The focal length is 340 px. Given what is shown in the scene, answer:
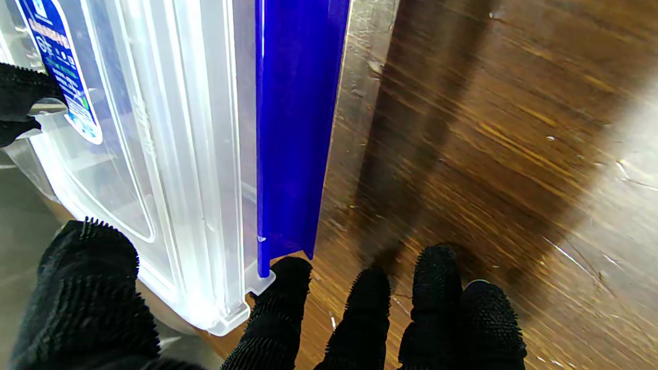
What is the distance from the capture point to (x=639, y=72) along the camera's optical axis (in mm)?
78

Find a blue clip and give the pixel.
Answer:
(295, 104)

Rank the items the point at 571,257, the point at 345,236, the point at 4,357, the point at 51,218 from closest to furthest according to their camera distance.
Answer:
the point at 571,257
the point at 345,236
the point at 4,357
the point at 51,218

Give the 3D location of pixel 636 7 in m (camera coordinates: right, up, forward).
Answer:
(0.067, 0.039, 0.073)

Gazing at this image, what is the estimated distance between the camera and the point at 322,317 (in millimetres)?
207

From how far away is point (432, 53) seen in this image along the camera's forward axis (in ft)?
0.34

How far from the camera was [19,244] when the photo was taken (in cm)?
43.2

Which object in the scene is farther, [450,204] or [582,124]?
[450,204]

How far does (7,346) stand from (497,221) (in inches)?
19.39

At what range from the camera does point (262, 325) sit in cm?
10.0

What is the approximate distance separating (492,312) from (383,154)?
0.214ft

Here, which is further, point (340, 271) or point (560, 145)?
point (340, 271)

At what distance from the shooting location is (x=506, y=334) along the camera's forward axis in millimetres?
82

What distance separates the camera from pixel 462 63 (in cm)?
9.9

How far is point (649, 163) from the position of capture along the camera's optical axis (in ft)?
0.27

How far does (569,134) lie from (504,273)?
0.178ft

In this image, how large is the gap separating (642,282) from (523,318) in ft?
0.13

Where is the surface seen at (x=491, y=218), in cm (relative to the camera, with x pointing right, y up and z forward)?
(5.5, -1.2, 11.4)
